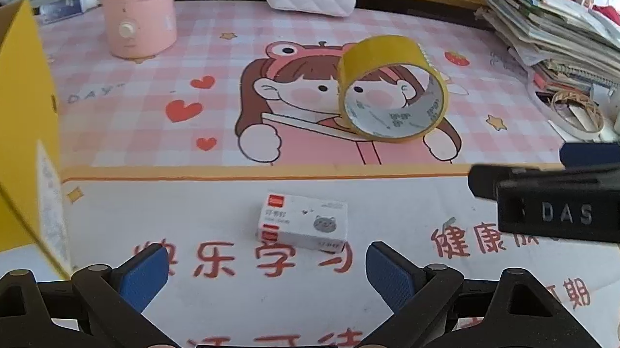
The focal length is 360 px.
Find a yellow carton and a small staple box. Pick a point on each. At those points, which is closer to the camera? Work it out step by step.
Yellow carton: pixel (15, 137), depth ≈ 15.8 cm
Small staple box: pixel (302, 221), depth ≈ 21.6 cm
Compare the depths: 15.8 < 21.6
Closer: yellow carton
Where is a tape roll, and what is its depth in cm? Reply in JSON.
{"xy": [393, 91], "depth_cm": 35.3}
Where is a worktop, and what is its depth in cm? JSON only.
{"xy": [151, 117], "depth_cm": 30.4}
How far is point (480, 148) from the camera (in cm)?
29.7
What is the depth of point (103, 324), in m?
0.07
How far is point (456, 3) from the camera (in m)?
0.52
